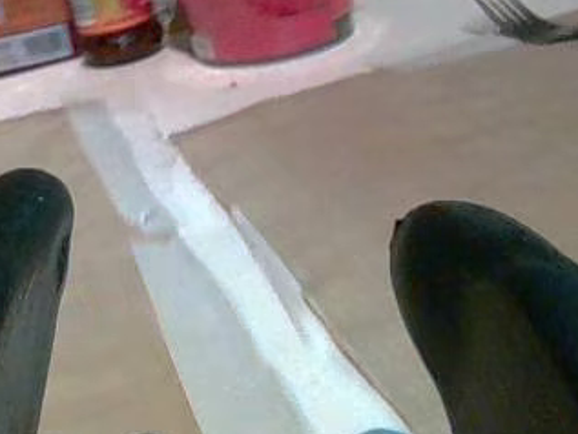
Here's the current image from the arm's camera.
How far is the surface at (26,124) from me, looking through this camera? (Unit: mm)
410

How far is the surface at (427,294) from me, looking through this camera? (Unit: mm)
101

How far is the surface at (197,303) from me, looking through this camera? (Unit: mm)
234

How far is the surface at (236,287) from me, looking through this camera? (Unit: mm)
239

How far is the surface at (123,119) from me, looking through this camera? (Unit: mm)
394

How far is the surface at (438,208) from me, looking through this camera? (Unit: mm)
102

